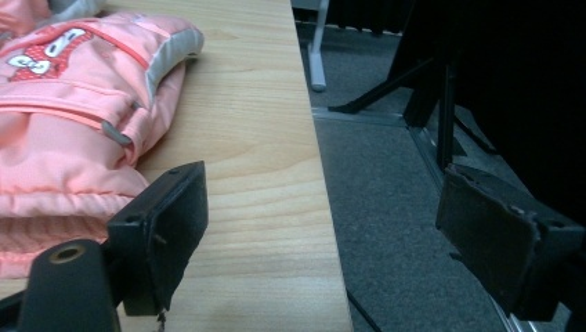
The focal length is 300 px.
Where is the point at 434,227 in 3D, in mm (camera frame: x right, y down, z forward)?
(434, 189, 913)

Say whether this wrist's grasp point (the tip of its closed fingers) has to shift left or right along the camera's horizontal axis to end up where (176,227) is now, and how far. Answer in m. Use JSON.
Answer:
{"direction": "left", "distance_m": 0.037}

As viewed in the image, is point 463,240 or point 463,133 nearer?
point 463,240

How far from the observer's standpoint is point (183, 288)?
0.388ft

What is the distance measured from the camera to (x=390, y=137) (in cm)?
121.1

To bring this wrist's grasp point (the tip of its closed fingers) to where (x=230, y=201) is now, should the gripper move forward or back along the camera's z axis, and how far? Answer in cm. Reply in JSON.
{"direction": "forward", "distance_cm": 4.0}

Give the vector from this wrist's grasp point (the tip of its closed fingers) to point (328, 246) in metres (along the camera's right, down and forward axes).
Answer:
(0.008, 0.031, 0.028)

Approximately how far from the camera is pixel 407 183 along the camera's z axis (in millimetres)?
1038

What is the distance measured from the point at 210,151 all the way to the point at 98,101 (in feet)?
0.22

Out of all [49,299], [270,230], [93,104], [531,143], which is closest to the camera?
[49,299]

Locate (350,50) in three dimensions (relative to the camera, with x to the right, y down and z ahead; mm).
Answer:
(340, -677, 1764)

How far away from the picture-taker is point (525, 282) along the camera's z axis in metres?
0.06

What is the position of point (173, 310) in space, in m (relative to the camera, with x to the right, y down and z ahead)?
(-0.045, 0.054, 0.112)

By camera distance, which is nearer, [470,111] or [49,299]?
[49,299]

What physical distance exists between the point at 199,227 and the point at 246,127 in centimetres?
11.5

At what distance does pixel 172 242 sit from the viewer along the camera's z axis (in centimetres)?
7.1

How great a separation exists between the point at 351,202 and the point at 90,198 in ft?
2.92

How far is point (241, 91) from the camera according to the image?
0.738ft

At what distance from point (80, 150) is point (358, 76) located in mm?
1556

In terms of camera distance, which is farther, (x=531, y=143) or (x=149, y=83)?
(x=531, y=143)

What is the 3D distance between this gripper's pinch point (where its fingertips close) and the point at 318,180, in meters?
0.06

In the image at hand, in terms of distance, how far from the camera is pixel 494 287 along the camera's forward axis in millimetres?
71

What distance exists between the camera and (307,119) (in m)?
0.21

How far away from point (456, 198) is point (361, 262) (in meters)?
0.77

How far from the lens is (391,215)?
0.93 meters

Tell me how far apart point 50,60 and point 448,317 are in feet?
2.90

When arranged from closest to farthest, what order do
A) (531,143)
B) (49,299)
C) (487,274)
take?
1. (49,299)
2. (487,274)
3. (531,143)
